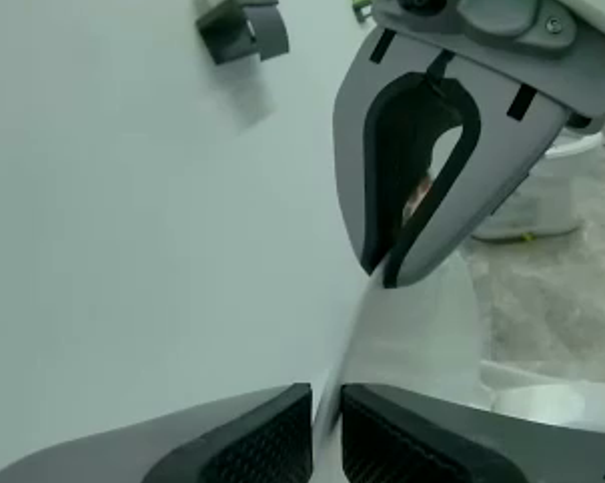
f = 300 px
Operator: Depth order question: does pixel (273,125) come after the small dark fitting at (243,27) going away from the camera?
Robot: yes
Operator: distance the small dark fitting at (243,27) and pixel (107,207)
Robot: 41 centimetres
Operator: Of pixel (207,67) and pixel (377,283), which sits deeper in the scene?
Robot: pixel (207,67)
